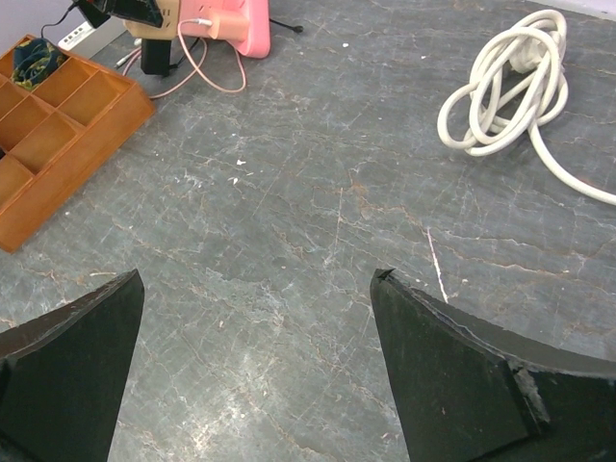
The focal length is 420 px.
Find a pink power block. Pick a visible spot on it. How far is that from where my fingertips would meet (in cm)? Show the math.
Where the fingertips would meet: pixel (256, 279), depth ≈ 15.0 cm
Pink power block: pixel (246, 28), depth ≈ 51.2 cm
Ahead = object depth - fingertip depth = 51.2 - 15.0 = 36.2 cm
Right of the fingertips ≈ -1.6 cm
Down from the fingertips ≈ -26.9 cm
Distance = sqrt(ahead^2 + right^2 + down^2) = sqrt(36.2^2 + (-1.6)^2 + (-26.9)^2) = 45.1 cm
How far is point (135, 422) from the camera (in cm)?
34.7
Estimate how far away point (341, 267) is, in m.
0.36
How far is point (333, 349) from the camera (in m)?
0.33
